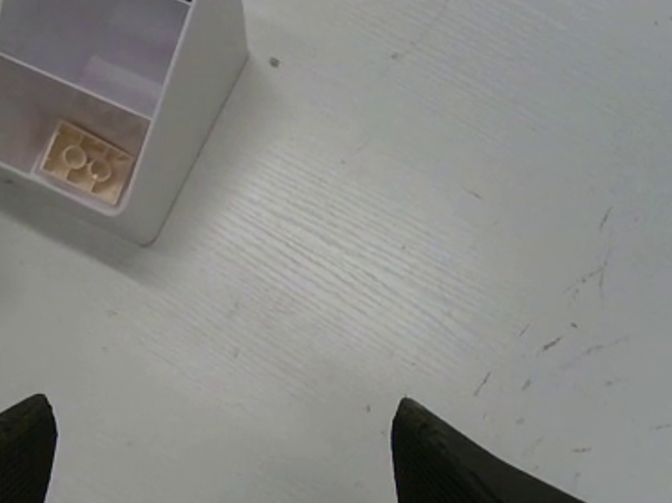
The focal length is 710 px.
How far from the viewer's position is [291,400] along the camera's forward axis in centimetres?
40.2

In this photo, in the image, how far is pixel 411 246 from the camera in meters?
0.42

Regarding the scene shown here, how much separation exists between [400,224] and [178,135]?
0.452 feet

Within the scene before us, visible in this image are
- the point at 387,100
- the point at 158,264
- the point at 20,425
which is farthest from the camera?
the point at 387,100

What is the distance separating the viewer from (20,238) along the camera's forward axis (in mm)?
419

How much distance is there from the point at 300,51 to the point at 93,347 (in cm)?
21.9

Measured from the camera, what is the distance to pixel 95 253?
16.46 inches

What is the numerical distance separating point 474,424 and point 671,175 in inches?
7.23

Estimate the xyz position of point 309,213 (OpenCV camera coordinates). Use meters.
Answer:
(-0.016, -0.022, 0.428)

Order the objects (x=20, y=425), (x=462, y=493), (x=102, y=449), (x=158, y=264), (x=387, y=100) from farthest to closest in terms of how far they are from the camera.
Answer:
1. (x=387, y=100)
2. (x=158, y=264)
3. (x=102, y=449)
4. (x=20, y=425)
5. (x=462, y=493)

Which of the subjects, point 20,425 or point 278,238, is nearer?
point 20,425

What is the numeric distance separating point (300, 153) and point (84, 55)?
144 mm

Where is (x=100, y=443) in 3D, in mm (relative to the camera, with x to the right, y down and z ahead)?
(-136, 111, 391)

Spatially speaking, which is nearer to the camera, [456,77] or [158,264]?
[158,264]

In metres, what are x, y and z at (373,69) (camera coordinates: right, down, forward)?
(0.021, -0.108, 0.450)

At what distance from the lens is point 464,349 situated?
1.351 ft

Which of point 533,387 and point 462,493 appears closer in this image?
point 462,493

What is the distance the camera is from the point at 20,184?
39.2cm

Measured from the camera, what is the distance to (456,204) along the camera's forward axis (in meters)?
0.43

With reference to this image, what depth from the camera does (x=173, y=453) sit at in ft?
1.29

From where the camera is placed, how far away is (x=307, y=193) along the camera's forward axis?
1.413 feet

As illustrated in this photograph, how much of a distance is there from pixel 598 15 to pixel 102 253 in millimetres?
329

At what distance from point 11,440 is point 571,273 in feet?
1.19
